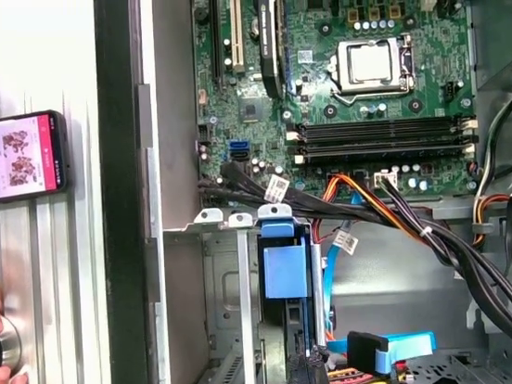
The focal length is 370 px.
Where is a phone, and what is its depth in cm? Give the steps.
Pixel: (27, 144)
Edges: (27, 114), (27, 198)
Apparent size = 198 - 114 = 84 px
Physical size ~ 8.0 cm
Depth = focal length * physical size / apparent size = 370 * 8.0 / 84 = 35.2 cm
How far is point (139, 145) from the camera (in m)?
0.177
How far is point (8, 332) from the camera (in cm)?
35.8
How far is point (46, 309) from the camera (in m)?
0.359
